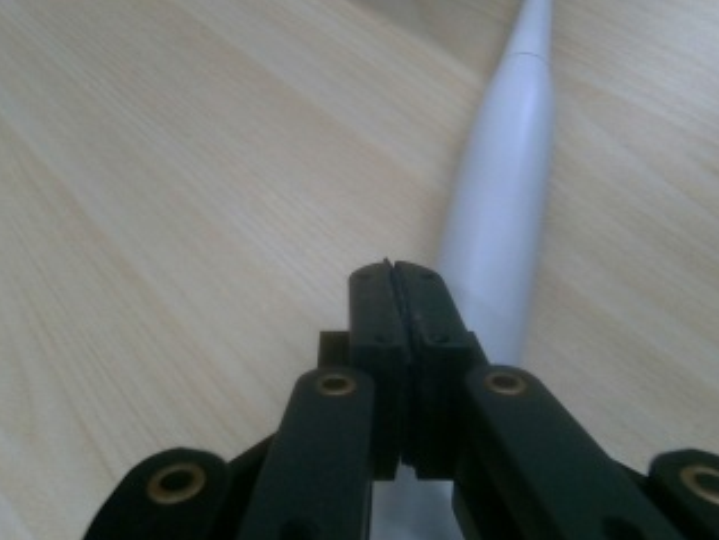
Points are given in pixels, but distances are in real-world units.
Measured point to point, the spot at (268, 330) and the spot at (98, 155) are 9.3 centimeters apart.
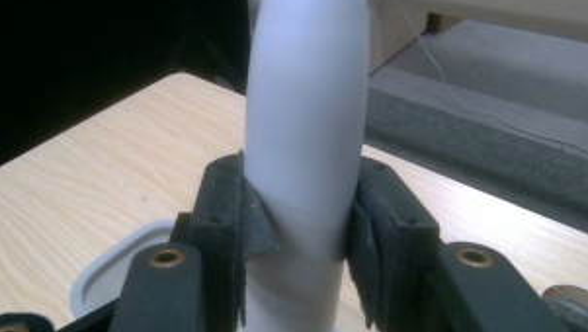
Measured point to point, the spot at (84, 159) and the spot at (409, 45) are 170.0 centimeters apart.
